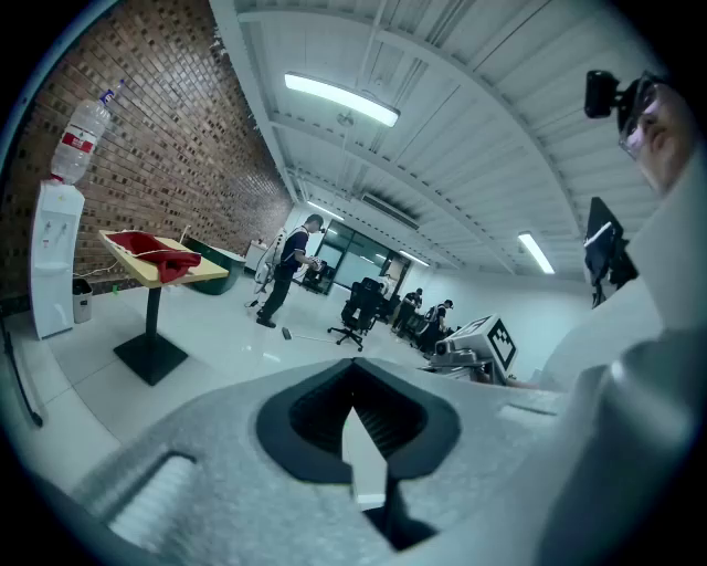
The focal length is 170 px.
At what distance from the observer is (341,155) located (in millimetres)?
2586

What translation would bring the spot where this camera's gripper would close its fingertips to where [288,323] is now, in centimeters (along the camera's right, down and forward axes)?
(-95.9, 59.5, 227.1)

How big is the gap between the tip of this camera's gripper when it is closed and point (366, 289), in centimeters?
246.4

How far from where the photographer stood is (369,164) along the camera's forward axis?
227.5cm

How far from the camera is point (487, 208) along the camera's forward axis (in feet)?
6.98

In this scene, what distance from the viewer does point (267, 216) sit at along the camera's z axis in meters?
3.85

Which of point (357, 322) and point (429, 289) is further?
point (429, 289)

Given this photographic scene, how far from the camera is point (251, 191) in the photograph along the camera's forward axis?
262.9cm

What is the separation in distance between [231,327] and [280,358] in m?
0.66

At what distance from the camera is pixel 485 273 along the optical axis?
383.2 cm

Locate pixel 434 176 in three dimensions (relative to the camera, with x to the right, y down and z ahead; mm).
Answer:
(1236, -1564, 2144)

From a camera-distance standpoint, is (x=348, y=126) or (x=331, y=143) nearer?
(x=348, y=126)

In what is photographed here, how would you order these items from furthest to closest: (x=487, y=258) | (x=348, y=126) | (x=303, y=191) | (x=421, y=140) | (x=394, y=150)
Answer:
(x=303, y=191) > (x=487, y=258) > (x=394, y=150) > (x=421, y=140) > (x=348, y=126)

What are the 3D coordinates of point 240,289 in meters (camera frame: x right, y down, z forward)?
(-2.023, 0.162, 2.701)

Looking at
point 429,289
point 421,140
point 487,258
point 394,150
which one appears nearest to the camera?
point 421,140

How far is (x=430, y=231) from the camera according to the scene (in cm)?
394.1

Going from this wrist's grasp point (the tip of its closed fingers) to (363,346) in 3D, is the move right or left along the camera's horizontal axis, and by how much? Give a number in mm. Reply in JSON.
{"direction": "right", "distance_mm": 184}

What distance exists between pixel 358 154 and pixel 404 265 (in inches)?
126.29

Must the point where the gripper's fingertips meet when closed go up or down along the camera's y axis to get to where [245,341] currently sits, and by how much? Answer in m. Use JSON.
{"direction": "down", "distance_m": 0.591}

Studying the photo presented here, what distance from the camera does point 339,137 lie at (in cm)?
212.2

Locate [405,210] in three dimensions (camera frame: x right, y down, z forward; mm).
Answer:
(1216, -1584, 3564)

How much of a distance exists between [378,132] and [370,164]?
523 millimetres

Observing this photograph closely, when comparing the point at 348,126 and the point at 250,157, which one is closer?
the point at 348,126

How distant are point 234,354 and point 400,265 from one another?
4.28 m

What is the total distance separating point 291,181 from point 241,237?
1948 mm

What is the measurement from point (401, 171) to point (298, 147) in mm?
2118

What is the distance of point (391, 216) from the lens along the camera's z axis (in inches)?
133.89
